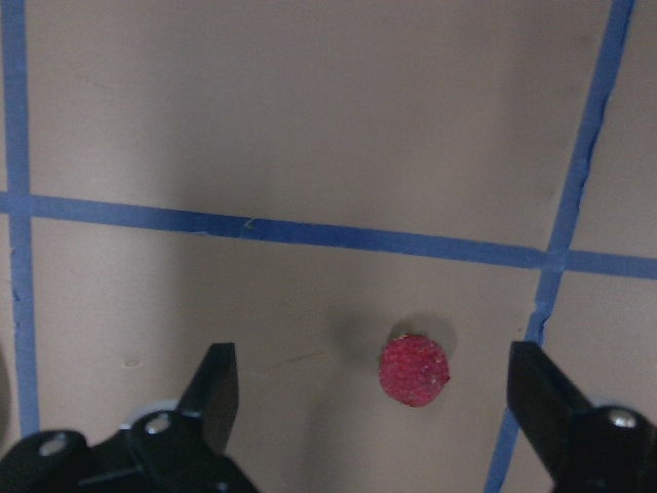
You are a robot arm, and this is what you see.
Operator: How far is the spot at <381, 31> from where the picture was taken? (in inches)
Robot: 7.5
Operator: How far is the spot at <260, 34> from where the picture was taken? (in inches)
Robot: 7.5
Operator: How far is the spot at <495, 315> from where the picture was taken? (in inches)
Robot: 8.8
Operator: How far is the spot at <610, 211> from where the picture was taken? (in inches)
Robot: 8.3
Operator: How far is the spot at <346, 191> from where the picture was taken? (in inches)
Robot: 8.2
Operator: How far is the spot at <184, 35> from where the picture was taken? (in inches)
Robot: 7.5
